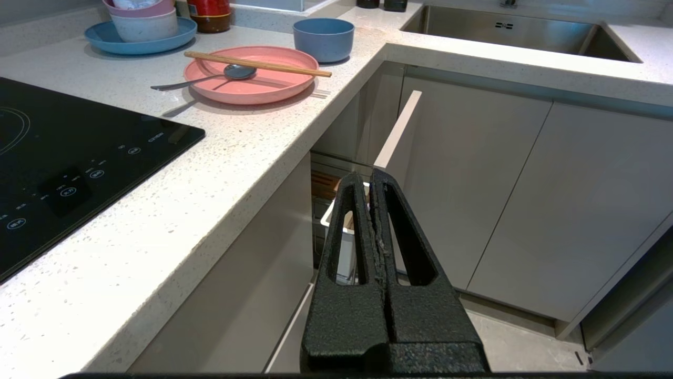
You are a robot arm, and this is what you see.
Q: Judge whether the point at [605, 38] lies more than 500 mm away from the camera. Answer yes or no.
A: Yes.
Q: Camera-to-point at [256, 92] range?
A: 447 mm.
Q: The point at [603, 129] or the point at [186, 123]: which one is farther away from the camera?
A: The point at [603, 129].
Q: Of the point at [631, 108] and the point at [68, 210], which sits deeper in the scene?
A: The point at [631, 108].
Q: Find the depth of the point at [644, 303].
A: 844 mm.
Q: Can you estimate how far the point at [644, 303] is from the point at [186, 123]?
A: 1107 mm.
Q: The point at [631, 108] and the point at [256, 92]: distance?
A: 708 mm.
